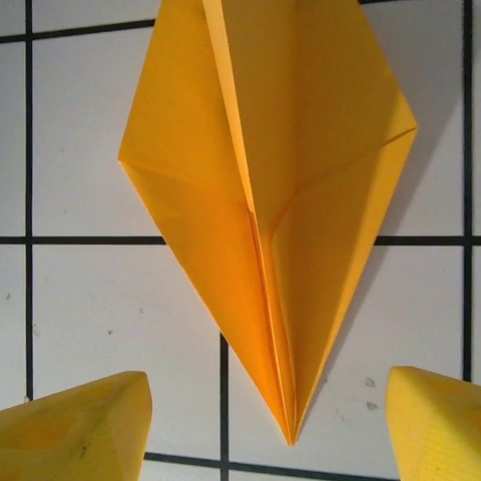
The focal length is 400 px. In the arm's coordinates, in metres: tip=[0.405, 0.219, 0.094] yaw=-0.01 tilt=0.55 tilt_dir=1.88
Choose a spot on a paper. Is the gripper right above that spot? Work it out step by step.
Paper: pixel (288, 145)
Where the gripper would land: (296, 340)
Error right in the picture ≈ -0.001 m
Error up in the picture ≈ 0.076 m
Picture right, in the arm's axes = (cos(yaw), sin(yaw)) = (cos(-0.01), sin(-0.01)) = (1.000, -0.010)
Picture up, in the arm's axes = (-sin(yaw), cos(yaw)) = (0.010, 1.000)
Move = error right × picture right + error up × picture up = -0.001 × (1.000, -0.010) + 0.076 × (0.010, 1.000) = (0.000, 0.076) m
New position = tip + move = (0.405, 0.219) + (0.000, 0.076) = (0.405, 0.295) m
Length of the move = √(0.000² + 0.076²) = 0.076 m
Lined up (within 0.02 m)? 0.076 ≥ 0.02, so no
